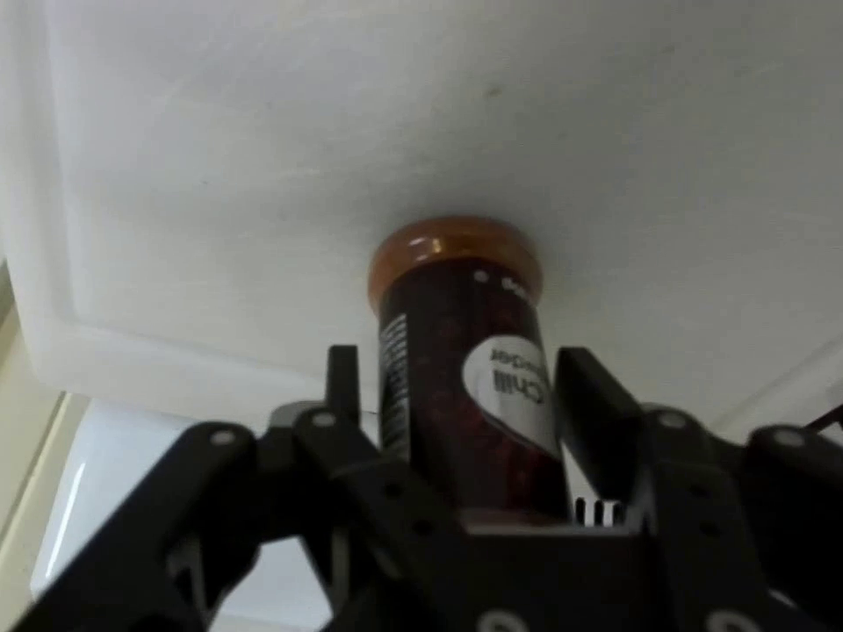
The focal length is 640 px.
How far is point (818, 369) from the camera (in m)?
0.22
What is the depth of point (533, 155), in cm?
16.2
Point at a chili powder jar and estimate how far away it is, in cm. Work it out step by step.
Position in the image: (460, 377)
Opposite edges: (379, 385), (546, 364)
Apparent size = sqrt((546 - 379)**2 + (385 - 364)**2) = 168 px
Physical size ~ 4.2 cm
Depth = focal length * physical size / apparent size = 640 * 4.2 / 168 = 16.0 cm
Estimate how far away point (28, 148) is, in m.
0.17
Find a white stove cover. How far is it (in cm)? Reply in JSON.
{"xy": [227, 247], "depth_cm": 19.6}
